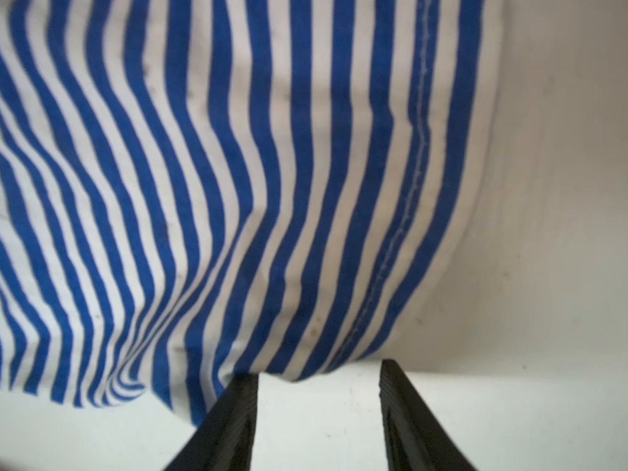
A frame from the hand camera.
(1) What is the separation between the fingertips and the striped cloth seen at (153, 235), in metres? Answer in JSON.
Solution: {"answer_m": 0.067}
